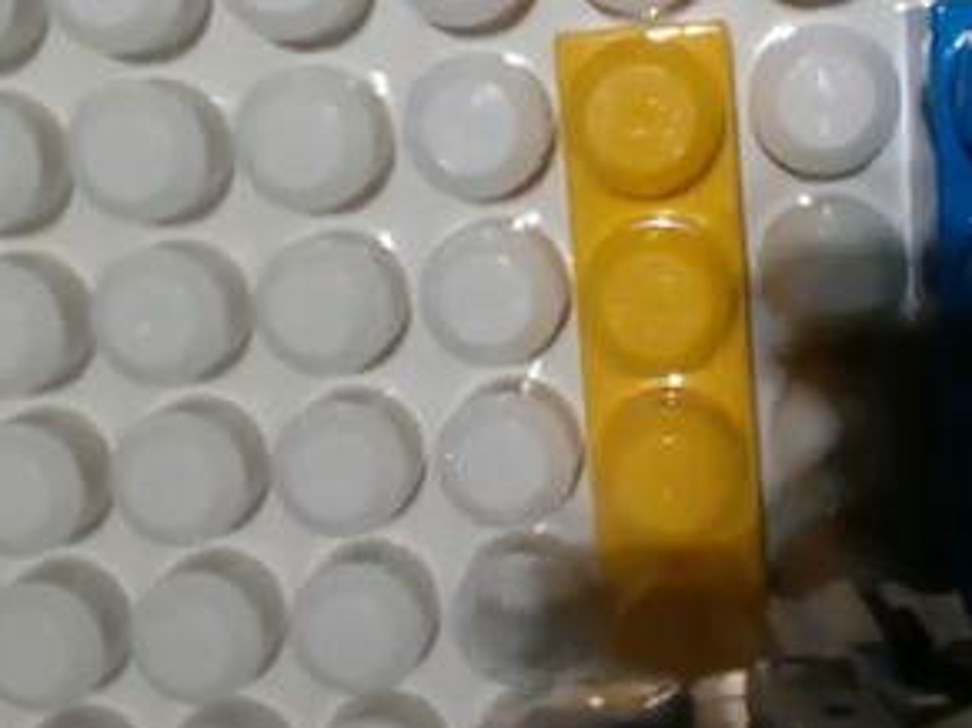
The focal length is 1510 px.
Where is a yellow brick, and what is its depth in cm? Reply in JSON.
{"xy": [649, 78], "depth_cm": 26.0}
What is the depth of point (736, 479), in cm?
27.4
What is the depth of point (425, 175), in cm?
27.9
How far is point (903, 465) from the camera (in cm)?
28.2
